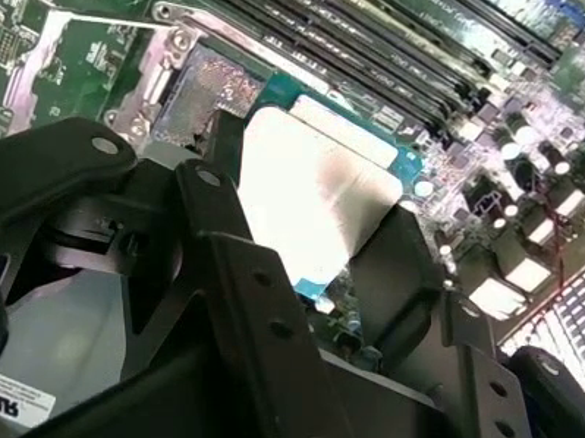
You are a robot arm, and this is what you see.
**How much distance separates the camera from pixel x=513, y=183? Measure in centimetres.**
About 28.0 centimetres

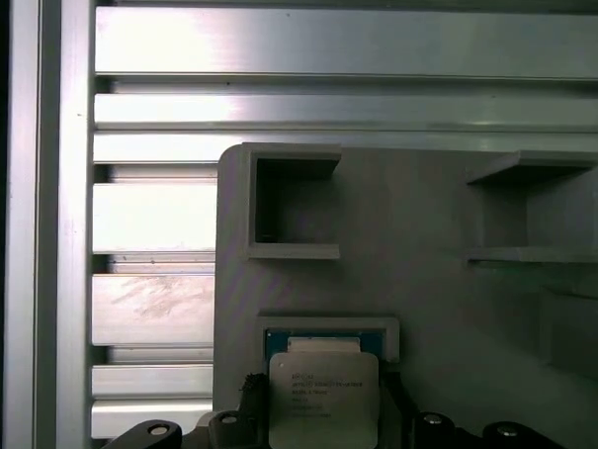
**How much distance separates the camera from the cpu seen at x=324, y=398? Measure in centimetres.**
About 14.6 centimetres

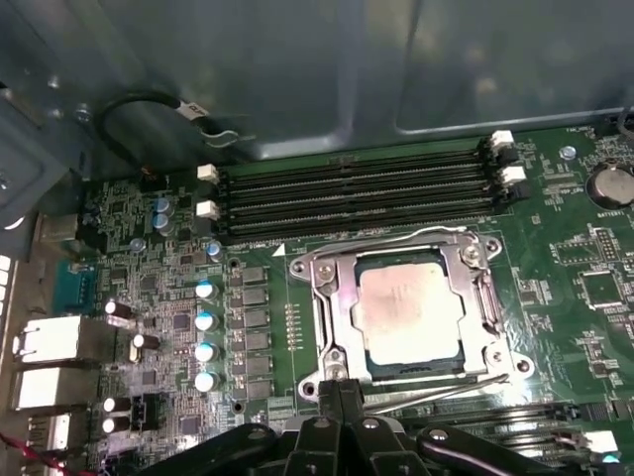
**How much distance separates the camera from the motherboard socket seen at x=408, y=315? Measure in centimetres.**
About 17.6 centimetres

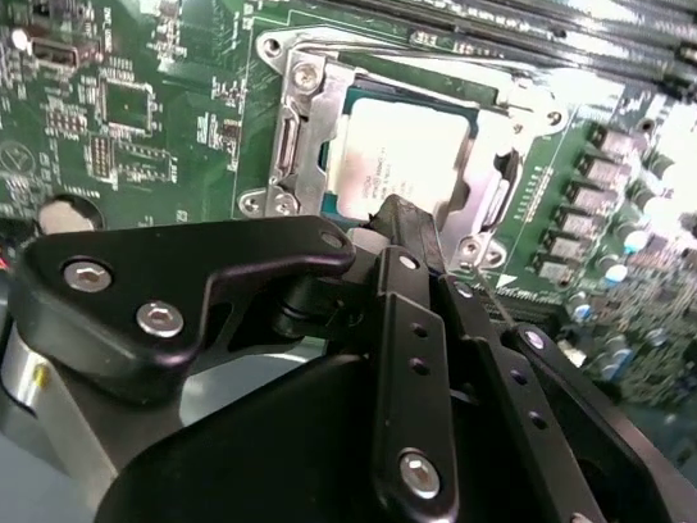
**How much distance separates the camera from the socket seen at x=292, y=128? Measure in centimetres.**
About 16.9 centimetres

